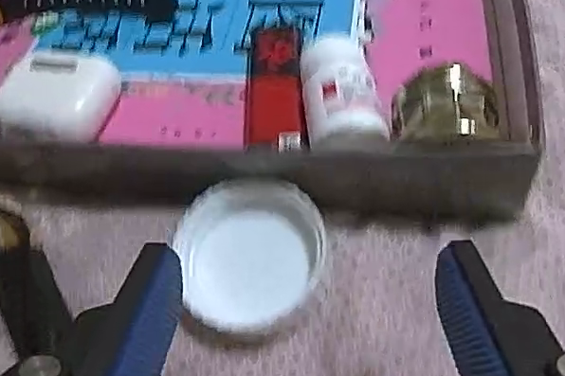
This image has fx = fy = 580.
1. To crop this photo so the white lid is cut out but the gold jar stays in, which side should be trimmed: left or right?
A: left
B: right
A
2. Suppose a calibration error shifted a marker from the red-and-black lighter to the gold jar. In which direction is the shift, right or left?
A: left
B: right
B
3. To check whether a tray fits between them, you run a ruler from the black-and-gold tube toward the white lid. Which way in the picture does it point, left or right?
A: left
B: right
B
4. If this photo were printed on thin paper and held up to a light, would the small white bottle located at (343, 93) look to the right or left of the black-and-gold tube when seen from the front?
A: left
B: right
B
